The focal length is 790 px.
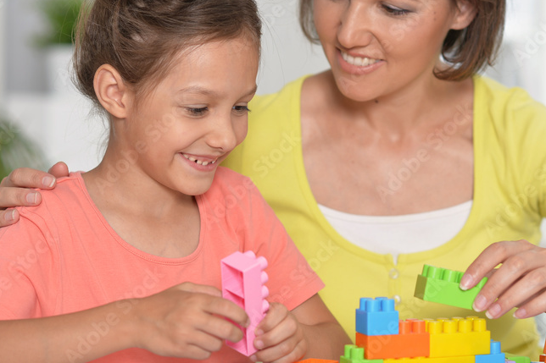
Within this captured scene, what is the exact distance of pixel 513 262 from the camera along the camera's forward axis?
1.11m

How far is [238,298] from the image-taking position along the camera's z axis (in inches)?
41.4

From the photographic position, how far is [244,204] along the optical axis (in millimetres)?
1476

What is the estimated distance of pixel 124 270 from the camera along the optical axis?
1.31m

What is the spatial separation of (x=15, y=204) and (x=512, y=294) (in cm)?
76

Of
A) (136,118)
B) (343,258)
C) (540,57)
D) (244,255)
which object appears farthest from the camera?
(540,57)

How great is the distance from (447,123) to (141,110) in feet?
2.47

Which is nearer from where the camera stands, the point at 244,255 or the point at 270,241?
the point at 244,255

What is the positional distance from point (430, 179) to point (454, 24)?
13.2 inches

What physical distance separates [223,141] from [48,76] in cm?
276

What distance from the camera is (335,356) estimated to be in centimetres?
130

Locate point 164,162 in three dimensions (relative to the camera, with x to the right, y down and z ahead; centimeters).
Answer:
(-17, -3, 129)

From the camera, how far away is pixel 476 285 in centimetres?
109

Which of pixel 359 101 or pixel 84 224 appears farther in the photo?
pixel 359 101

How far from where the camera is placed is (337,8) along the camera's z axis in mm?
1538

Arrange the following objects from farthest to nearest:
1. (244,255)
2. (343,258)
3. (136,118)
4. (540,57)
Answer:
(540,57) > (343,258) > (136,118) > (244,255)

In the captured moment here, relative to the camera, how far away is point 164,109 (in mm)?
1259

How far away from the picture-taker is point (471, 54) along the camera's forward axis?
1.70 meters

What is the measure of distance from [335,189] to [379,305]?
0.67 metres

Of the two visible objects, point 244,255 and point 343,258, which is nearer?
point 244,255

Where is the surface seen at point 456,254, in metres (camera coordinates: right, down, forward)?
(0.37, 0.15, 1.59)

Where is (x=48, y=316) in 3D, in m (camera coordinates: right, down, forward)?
(-0.35, 0.21, 1.25)

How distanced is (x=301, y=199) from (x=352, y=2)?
43 centimetres
